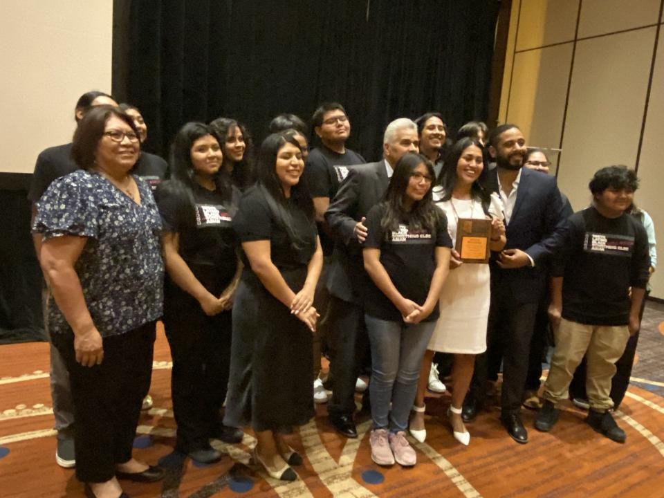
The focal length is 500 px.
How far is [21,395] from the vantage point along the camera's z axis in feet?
9.10

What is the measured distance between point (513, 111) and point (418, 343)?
5.60 metres

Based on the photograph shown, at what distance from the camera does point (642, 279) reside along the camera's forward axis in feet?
8.49

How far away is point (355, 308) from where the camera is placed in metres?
2.40

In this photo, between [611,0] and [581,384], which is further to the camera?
[611,0]

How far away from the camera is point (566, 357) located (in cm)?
267

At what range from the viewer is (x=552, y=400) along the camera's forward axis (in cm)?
275

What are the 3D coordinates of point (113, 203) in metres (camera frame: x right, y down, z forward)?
(-0.72, -0.15, 1.65)

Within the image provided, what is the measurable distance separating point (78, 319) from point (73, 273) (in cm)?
15

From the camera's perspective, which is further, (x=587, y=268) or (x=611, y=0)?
(x=611, y=0)

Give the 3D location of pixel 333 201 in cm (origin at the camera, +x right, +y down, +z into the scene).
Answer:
(1, -23, 246)

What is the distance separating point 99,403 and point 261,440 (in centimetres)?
67

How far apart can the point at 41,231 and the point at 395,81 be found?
510 centimetres

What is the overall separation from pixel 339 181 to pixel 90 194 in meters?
1.46

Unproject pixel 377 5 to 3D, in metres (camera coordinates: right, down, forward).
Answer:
(0.51, -2.73, 5.64)

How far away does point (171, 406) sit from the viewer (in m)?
2.73

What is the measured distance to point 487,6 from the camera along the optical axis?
6.52m

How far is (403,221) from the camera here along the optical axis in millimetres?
2209

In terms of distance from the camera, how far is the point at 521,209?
2.50m

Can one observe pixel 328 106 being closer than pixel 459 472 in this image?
No

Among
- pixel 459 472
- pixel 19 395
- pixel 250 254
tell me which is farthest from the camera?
pixel 19 395

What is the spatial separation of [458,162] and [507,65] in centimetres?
538

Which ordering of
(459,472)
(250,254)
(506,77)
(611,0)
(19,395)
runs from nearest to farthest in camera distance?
(250,254), (459,472), (19,395), (611,0), (506,77)
